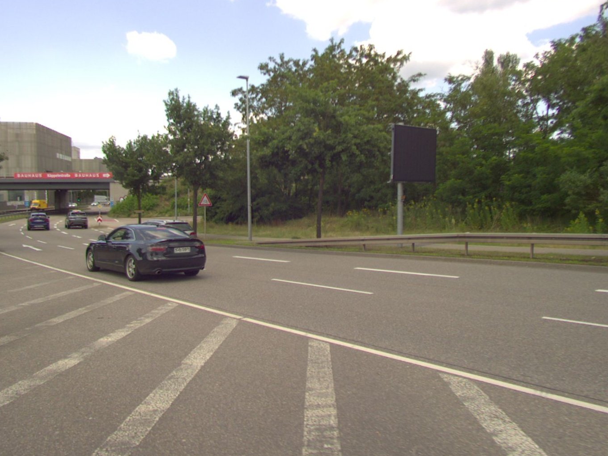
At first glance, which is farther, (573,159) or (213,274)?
(573,159)

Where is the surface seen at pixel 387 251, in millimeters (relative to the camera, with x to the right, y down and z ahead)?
(3110, 844, 17083)

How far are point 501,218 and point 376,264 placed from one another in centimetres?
1229

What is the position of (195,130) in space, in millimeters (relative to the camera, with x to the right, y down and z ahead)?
(-6517, -5689, 26219)

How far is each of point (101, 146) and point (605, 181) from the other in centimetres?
3371

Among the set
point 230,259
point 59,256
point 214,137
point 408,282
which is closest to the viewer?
point 230,259

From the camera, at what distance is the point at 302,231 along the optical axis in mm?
30365

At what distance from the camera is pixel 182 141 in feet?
86.8

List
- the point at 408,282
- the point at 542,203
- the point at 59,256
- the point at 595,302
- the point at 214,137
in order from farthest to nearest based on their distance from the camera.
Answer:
1. the point at 214,137
2. the point at 542,203
3. the point at 59,256
4. the point at 408,282
5. the point at 595,302

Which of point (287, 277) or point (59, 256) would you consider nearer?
point (287, 277)

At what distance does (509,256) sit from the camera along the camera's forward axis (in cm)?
1467

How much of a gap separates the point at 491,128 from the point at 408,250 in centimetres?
1071

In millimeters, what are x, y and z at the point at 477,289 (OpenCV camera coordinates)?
(3509, 1215, 9401)

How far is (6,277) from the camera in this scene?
11144 mm

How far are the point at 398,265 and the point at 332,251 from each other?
4.66 meters

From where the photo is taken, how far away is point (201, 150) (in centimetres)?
2652

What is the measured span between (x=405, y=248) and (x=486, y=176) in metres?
8.41

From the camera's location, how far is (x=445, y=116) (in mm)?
25076

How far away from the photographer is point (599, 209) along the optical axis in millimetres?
18082

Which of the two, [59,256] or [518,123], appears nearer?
[59,256]

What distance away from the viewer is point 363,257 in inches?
665

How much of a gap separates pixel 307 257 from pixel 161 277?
8.25 metres

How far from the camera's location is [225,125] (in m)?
26.9
